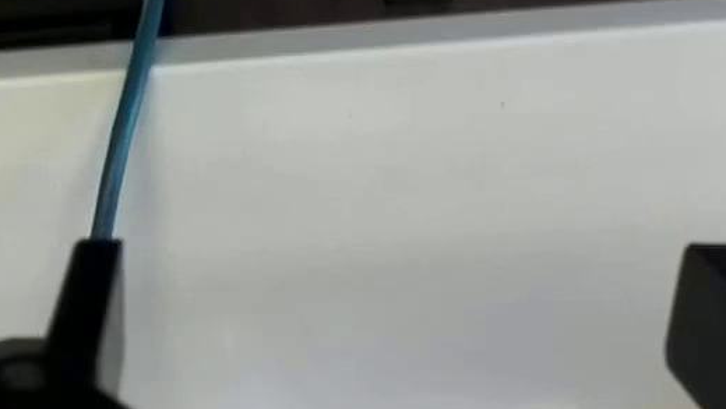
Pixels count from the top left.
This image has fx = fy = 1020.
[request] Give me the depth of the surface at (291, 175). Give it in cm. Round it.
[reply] Estimated at 43 cm.
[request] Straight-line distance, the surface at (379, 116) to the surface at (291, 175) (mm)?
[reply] About 44 mm.
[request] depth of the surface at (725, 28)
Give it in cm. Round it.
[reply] 44 cm, roughly.
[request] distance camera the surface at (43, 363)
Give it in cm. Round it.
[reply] Looks like 12 cm.
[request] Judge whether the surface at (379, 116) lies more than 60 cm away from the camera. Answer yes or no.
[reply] no
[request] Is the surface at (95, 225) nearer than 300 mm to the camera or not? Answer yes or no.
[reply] no
